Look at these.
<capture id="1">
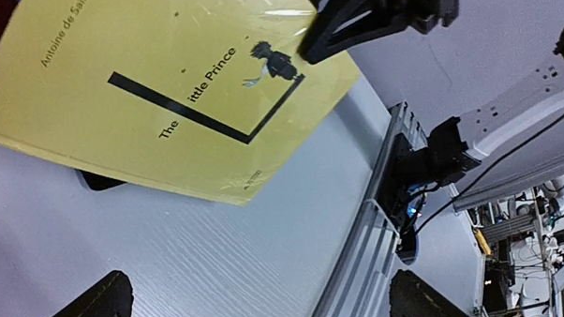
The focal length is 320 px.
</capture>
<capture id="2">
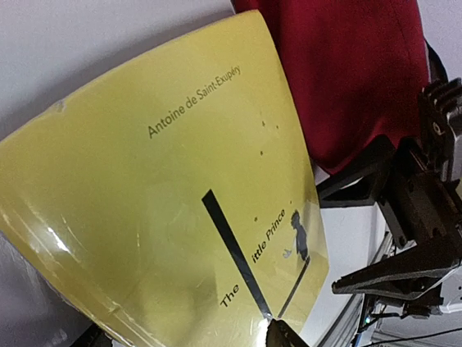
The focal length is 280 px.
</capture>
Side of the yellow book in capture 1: left.
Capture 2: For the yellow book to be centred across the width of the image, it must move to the right.
